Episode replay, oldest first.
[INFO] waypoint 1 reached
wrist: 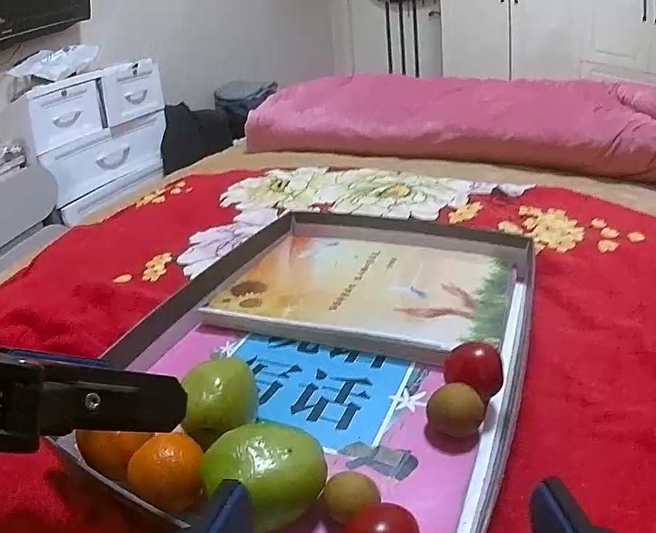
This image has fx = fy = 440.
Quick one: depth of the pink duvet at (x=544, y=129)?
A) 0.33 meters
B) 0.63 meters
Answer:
B
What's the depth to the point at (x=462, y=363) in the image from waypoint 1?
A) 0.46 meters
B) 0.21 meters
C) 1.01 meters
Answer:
B
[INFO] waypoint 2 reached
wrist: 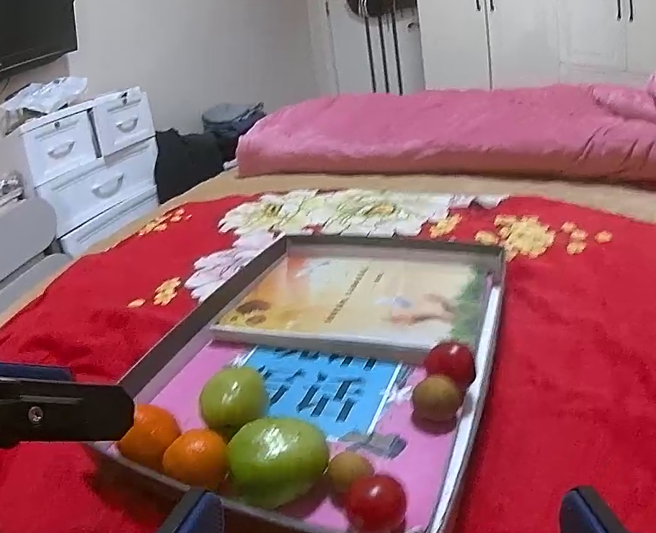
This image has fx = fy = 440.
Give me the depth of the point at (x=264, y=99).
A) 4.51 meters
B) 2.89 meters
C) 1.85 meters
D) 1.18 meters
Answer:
B
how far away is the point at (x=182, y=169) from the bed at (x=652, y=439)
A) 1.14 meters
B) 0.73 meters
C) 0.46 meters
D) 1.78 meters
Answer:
D
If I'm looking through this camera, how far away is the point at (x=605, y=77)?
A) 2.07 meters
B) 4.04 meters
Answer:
A
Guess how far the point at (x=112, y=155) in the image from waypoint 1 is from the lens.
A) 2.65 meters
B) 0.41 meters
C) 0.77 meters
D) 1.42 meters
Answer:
D
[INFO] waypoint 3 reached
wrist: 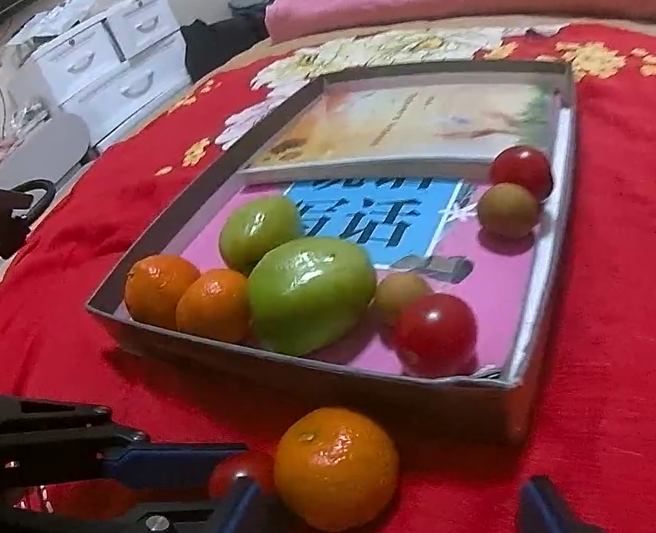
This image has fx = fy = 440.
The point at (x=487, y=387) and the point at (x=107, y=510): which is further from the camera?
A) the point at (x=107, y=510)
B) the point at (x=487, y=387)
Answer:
A
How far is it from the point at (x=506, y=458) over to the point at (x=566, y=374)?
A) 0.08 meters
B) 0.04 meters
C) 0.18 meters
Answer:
B
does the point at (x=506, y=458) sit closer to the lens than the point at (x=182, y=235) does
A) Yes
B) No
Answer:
A
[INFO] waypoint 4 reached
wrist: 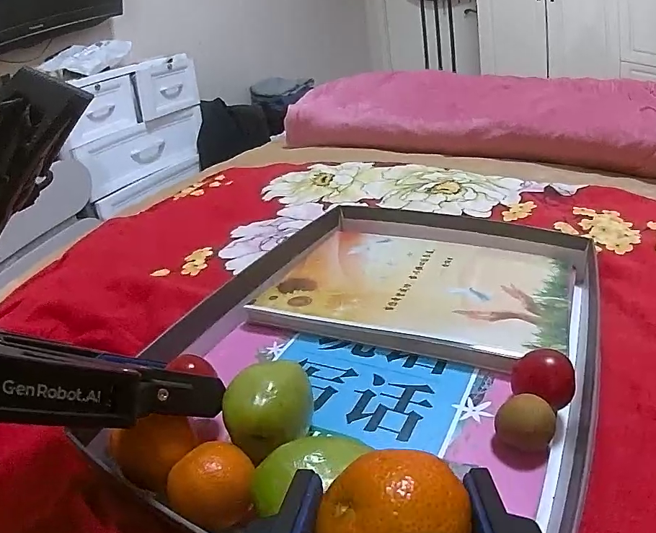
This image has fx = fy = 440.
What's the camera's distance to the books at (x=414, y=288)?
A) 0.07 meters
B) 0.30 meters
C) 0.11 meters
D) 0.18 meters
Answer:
B
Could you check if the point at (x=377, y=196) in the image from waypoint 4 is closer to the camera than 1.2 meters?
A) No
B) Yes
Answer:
B
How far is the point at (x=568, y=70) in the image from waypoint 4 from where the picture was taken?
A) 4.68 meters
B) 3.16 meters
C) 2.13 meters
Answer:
C
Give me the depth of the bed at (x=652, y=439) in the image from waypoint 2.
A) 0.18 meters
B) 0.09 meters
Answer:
A
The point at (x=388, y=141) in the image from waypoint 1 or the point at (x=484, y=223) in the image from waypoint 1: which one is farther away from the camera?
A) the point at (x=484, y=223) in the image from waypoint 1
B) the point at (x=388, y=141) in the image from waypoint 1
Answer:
B
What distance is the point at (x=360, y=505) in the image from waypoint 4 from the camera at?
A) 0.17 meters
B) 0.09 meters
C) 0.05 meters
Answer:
B
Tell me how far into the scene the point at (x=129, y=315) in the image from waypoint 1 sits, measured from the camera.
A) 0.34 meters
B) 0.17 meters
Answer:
A
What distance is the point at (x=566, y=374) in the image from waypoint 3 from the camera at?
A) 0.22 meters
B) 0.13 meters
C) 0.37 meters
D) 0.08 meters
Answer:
B
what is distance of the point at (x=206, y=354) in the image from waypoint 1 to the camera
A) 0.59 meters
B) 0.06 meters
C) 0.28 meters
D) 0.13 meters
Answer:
C
